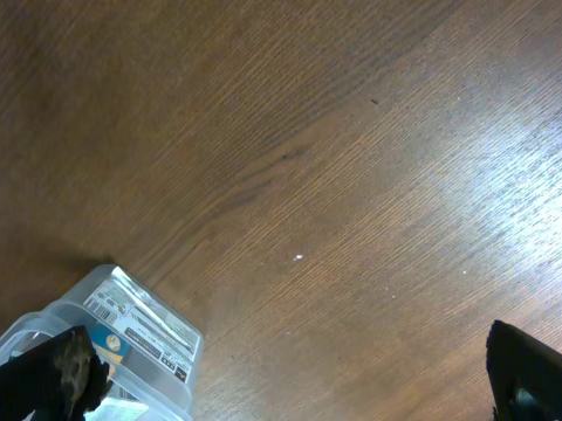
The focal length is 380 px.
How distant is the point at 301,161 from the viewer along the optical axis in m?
0.281

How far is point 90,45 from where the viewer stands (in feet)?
0.846

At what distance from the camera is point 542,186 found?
0.283 metres

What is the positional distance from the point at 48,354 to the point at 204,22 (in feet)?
0.773

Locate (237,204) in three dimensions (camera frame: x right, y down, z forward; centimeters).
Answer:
(-3.4, -0.5, 29.2)

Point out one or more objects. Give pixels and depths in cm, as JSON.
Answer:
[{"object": "printed label", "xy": [134, 333], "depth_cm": 26.3}]

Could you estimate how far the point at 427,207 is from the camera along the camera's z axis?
29.0 centimetres

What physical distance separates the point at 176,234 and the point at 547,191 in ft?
0.935

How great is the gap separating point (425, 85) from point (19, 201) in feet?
1.045

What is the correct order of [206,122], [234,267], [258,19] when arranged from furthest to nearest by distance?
[234,267], [206,122], [258,19]

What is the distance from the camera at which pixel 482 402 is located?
350 millimetres

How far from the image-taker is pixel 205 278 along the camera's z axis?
31.4 cm

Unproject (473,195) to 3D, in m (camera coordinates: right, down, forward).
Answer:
(0.145, -0.011, 0.286)

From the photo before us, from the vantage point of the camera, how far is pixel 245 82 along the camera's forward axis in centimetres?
26.4

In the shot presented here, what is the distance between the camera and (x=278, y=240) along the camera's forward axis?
30.1 centimetres

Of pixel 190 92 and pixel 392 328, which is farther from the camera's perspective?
pixel 392 328

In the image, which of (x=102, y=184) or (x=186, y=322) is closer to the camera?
(x=102, y=184)

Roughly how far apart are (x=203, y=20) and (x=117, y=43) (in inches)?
2.42
